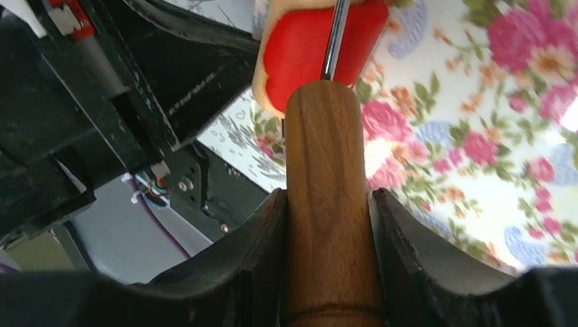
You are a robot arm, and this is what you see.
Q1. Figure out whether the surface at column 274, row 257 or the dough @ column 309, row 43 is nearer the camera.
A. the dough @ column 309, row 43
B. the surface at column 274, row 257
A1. B

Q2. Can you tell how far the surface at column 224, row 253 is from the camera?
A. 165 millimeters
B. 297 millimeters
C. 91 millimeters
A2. C

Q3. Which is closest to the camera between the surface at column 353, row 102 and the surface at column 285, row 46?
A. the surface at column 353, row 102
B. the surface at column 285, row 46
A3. A

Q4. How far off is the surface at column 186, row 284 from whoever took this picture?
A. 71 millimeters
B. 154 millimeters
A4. A

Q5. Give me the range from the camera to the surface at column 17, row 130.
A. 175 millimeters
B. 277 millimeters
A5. A

